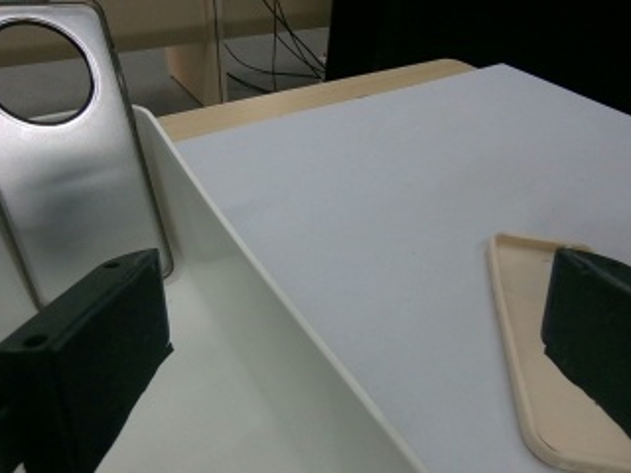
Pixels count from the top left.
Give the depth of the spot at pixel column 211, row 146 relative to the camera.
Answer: 41.1 cm
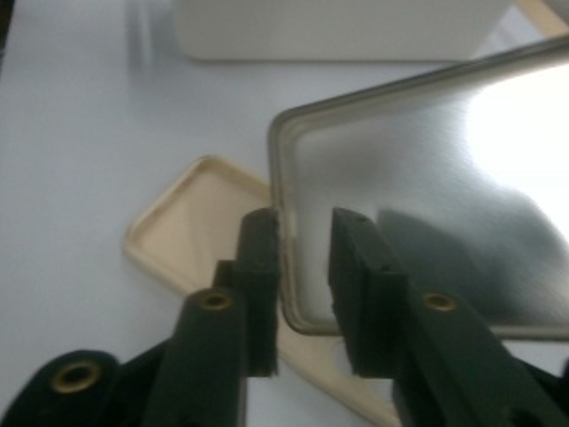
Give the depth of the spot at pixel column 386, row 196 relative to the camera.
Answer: 12.0 cm
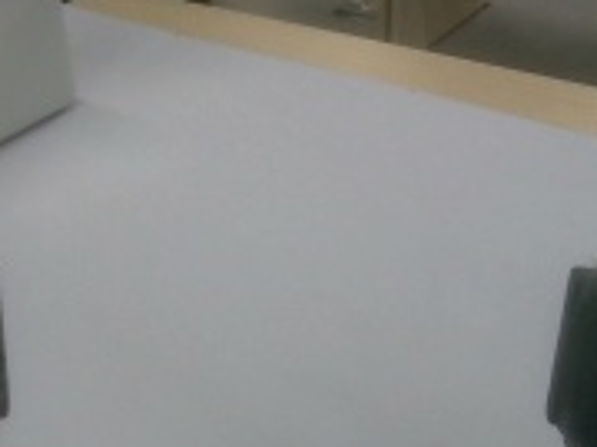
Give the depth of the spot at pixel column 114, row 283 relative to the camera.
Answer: 31.9 cm
